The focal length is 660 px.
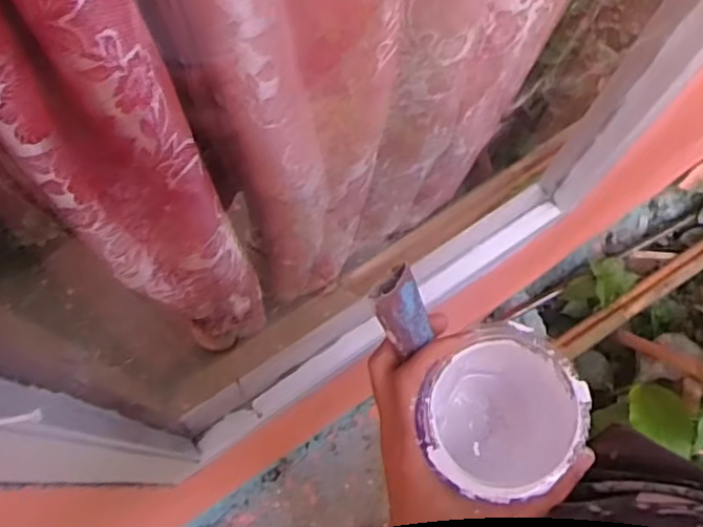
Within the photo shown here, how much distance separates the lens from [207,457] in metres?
0.79

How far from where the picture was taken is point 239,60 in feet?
1.01

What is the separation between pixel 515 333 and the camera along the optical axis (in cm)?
37.1

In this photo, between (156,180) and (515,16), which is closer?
(156,180)

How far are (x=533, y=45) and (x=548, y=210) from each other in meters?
0.37

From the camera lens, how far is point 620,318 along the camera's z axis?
151.0 centimetres

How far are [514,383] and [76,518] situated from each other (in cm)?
46.0

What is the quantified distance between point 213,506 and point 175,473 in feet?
2.33

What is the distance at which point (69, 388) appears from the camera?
0.41 meters

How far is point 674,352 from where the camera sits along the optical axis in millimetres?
1414

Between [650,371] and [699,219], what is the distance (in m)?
0.48

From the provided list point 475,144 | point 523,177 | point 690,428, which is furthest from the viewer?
point 690,428

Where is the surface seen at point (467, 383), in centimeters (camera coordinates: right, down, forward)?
(7.8, 8.1, 44.4)

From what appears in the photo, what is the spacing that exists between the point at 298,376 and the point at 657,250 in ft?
4.02

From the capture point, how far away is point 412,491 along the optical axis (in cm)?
37.0

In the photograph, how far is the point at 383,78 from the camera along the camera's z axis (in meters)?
0.37

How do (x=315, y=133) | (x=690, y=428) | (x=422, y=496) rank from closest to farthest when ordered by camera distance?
(x=422, y=496) < (x=315, y=133) < (x=690, y=428)

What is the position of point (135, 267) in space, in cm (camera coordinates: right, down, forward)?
(-12.7, 0.2, 38.9)

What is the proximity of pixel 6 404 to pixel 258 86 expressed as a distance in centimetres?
20.6

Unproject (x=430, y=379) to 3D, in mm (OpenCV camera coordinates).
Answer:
(44, 65, 369)

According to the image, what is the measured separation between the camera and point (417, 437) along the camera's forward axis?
361 millimetres

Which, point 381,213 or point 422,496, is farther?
point 381,213

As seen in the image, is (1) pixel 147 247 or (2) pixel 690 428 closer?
(1) pixel 147 247
